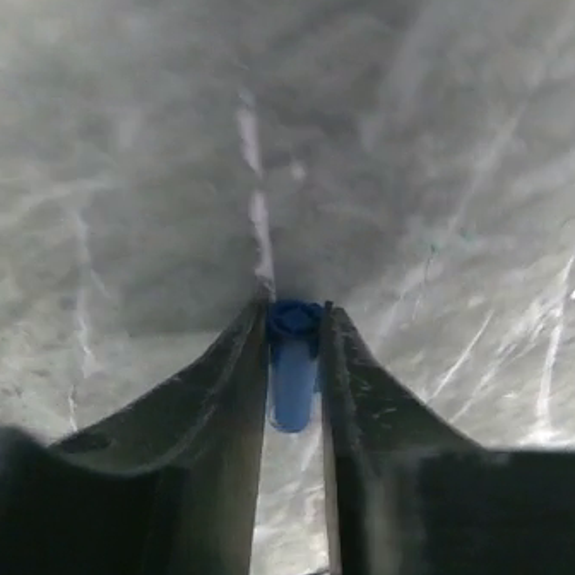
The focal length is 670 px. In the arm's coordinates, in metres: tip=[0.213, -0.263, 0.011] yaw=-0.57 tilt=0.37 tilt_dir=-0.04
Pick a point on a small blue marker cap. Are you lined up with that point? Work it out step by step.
Small blue marker cap: at (291, 319)
Spot straight below the gripper: (294, 318)
Offset right in the picture ≈ -0.001 m
Offset up in the picture ≈ 0.002 m
Picture right, in the arm's axes = (cos(yaw), sin(yaw)) = (cos(-0.57), sin(-0.57)) = (0.842, -0.540)
Picture up, in the arm's axes = (-sin(yaw), cos(yaw)) = (0.540, 0.842)
Move = offset right * picture right + offset up * picture up = -0.001 * (0.842, -0.540) + 0.002 * (0.540, 0.842) = (0.000, 0.002) m
Target = tip + move = (0.213, -0.263) + (0.000, 0.002) = (0.213, -0.261) m
Length of the move = sqrt(0.000^2 + 0.002^2) = 0.002 m
Lined up (within 0.02 m)? 0.002 < 0.02, so yes
